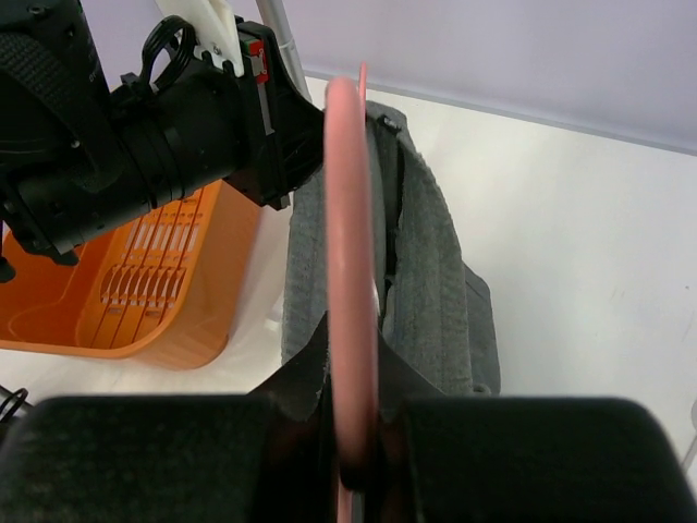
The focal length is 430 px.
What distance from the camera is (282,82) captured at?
0.796 feet

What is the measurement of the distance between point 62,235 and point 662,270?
638 millimetres

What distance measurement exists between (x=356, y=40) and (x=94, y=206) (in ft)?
2.125

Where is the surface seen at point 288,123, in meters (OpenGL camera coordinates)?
(-0.040, 0.088, -0.263)

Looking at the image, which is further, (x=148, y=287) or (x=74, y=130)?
(x=148, y=287)

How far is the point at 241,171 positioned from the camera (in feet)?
0.835

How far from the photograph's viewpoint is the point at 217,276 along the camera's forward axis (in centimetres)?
52.9

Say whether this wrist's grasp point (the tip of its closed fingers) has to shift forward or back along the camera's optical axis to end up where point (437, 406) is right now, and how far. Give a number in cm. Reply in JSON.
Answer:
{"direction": "back", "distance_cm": 11.5}

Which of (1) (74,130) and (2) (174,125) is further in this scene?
(2) (174,125)

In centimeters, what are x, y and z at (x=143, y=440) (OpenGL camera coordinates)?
(-1.6, -1.3, -3.2)

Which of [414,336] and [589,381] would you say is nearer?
[414,336]

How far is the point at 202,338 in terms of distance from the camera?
0.522 m

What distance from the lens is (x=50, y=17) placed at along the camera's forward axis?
0.456 ft

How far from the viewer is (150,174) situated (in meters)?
0.207

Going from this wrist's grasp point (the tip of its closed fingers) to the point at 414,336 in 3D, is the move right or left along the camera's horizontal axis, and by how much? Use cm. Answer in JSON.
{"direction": "right", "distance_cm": 3.9}

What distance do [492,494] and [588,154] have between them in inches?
28.48

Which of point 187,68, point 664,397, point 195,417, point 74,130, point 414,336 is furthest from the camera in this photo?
point 664,397

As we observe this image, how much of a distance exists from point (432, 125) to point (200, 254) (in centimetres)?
44.2

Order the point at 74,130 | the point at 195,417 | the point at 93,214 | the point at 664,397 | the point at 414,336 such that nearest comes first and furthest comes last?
the point at 195,417 → the point at 74,130 → the point at 93,214 → the point at 414,336 → the point at 664,397

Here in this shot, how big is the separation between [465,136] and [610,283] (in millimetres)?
311

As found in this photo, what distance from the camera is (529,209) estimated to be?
61.3 centimetres

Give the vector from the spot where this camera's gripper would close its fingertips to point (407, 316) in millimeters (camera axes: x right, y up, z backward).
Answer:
(36, -12, -115)

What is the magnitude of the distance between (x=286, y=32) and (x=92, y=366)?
540 millimetres

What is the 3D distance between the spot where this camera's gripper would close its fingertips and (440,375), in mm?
123

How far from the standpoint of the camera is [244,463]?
31mm

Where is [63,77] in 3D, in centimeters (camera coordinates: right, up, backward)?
(-10.3, 6.7, -15.1)

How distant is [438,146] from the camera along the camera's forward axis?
689mm
